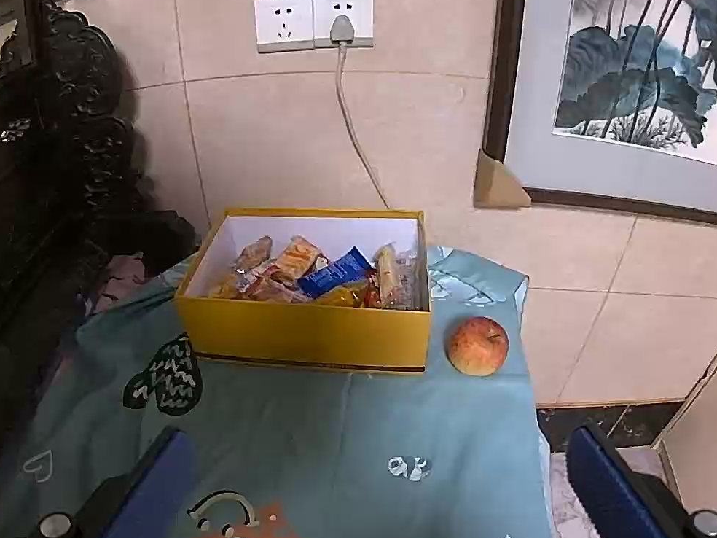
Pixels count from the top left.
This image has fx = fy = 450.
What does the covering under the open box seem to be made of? Fabric
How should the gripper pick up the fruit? Close gently around its sides so it doesn't bruise or roll away.
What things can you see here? There is an open yellow box of wrapped snacks, an apple, a teal patterned cloth, wall sockets with a plug and cord, a framed picture and dark carved furniture.
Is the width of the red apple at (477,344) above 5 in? No
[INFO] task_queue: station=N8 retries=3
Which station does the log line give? N8
